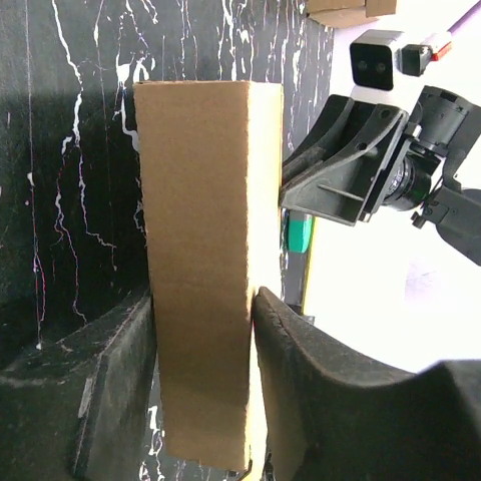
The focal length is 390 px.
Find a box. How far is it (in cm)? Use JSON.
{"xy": [340, 14], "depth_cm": 45.6}
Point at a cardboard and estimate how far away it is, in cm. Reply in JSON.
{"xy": [208, 134], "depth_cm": 10.1}
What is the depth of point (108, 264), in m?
0.171
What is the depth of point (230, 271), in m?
0.112
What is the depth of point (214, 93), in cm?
9.7
